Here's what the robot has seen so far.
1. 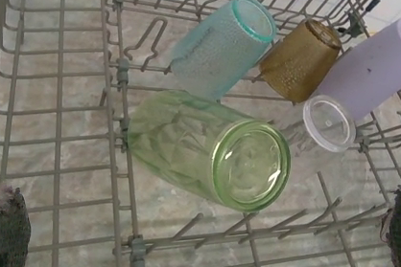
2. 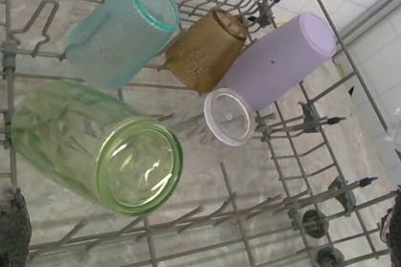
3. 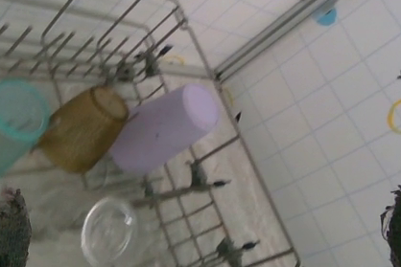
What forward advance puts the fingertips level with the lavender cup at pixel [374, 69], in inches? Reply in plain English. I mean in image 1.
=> Moving straight along its axis, the tool tip reaches the level of the lavender cup at pixel [374, 69] after 12.7 inches.
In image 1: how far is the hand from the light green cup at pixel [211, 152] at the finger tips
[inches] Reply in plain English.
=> The straight-line distance between the gripper tips and the light green cup at pixel [211, 152] is 5.8 inches.
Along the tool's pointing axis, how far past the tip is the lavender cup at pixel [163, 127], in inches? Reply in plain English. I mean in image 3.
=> Along the gripper's pointing direction, the lavender cup at pixel [163, 127] lies ahead of the fingertips by 11.4 inches.
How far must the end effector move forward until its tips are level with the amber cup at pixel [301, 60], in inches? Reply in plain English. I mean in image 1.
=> Measured along the approach axis, the fingertips are short of the amber cup at pixel [301, 60] by 12.4 inches.
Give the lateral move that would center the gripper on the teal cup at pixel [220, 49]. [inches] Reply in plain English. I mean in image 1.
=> The TCP must translate sideways to align with the teal cup at pixel [220, 49], by 0.5 inches right.
